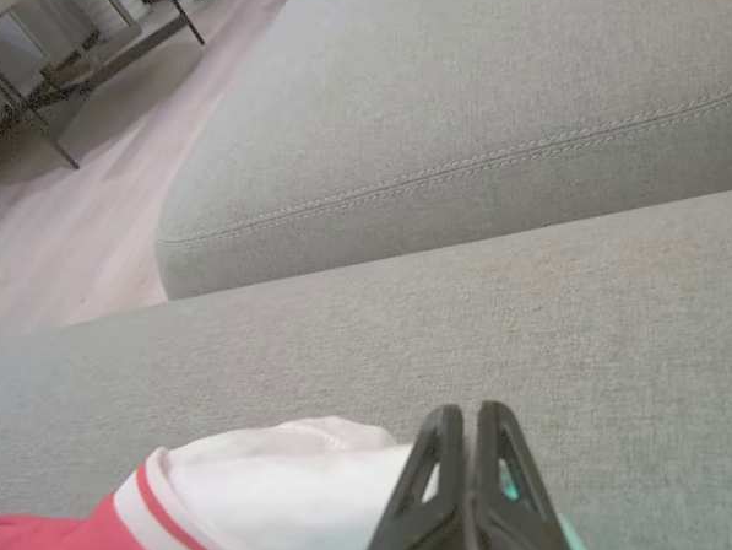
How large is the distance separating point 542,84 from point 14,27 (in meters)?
2.88

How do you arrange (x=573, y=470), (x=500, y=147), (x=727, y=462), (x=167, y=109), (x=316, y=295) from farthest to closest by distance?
(x=167, y=109)
(x=500, y=147)
(x=316, y=295)
(x=573, y=470)
(x=727, y=462)

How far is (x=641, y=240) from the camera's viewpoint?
0.803 ft

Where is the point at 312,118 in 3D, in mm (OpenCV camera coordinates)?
(-41, -123, 523)

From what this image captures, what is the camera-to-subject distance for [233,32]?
2419 mm

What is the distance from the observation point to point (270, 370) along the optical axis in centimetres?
28.2

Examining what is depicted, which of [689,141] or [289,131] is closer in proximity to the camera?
[689,141]

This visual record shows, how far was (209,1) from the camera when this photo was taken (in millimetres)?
3010

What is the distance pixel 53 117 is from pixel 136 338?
2680 mm

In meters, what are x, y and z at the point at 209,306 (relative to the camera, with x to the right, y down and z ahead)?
(-0.088, 0.019, 0.362)

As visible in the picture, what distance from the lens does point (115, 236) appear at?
1.55 m

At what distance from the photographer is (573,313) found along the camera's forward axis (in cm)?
22.2

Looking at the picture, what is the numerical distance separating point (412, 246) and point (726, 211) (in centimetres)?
24.4

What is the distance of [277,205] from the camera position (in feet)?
1.63

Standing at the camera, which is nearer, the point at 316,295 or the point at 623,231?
the point at 623,231

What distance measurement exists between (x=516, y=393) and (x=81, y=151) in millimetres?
2250

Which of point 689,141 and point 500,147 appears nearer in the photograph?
point 689,141

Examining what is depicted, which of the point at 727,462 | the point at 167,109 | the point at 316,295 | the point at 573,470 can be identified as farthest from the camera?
the point at 167,109

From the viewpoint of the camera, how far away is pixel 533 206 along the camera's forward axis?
40.6 cm

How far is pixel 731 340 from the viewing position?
0.588 feet

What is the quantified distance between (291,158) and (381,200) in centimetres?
9.5

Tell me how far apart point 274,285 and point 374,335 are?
0.333ft

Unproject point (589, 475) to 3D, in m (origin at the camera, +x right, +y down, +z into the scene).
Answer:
(0.065, 0.058, 0.165)
